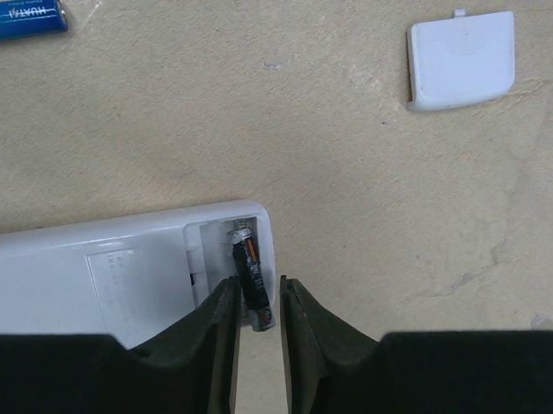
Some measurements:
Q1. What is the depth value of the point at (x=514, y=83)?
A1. 17.5 cm

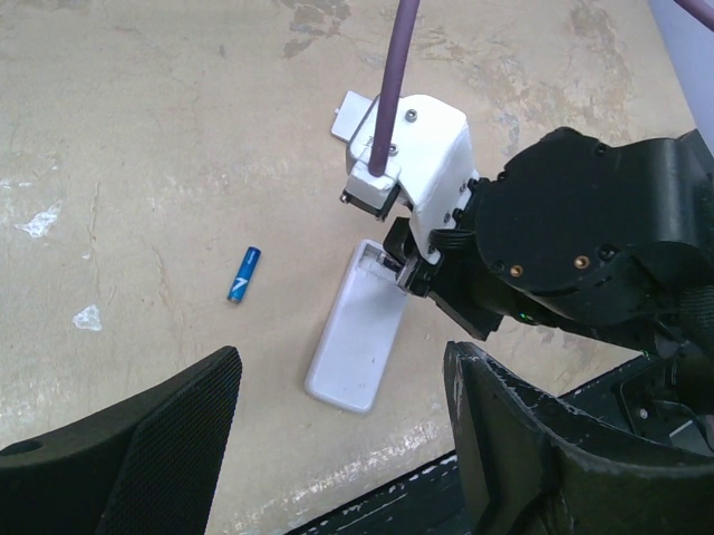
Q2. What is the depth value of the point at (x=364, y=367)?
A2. 36.2 cm

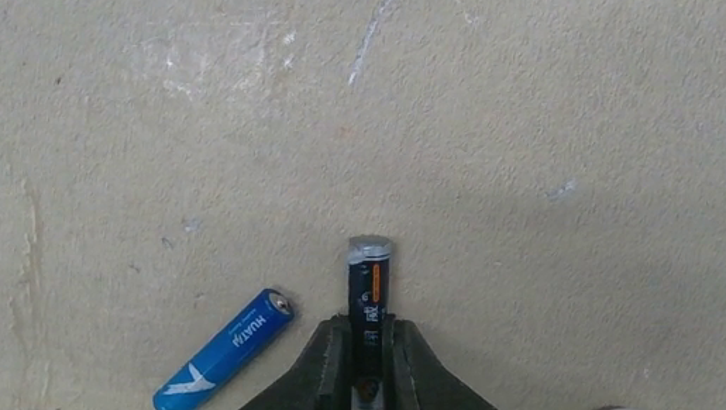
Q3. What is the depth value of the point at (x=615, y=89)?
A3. 13.8 cm

